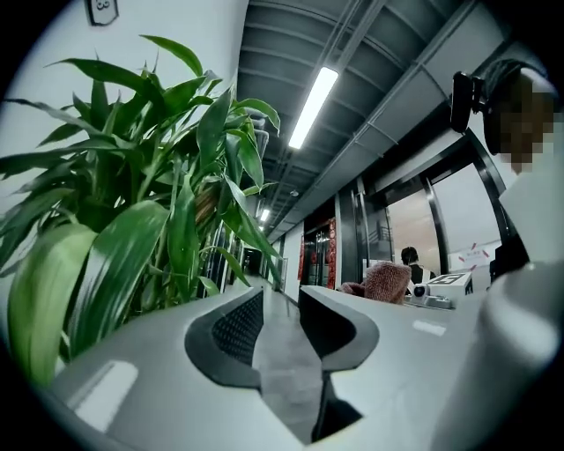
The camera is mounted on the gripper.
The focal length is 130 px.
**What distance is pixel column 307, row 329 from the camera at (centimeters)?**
8.0 cm from the camera.

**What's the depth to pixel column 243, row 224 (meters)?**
0.286 m or so.

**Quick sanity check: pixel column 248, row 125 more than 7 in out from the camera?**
yes

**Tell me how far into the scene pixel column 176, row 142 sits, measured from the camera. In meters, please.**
The depth is 0.172 m.

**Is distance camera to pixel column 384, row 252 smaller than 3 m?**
yes

